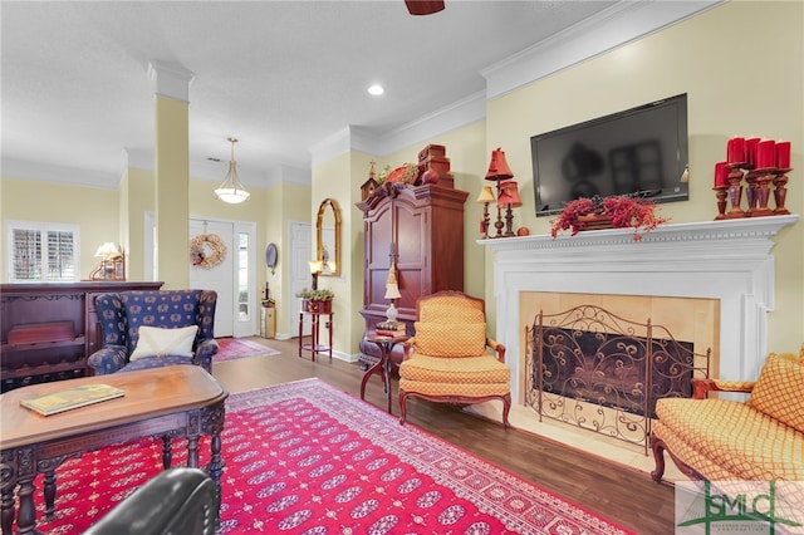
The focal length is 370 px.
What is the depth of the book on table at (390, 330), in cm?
344.0
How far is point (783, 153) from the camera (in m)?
1.995
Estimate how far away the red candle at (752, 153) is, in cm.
207.0
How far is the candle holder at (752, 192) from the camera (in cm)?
208.7
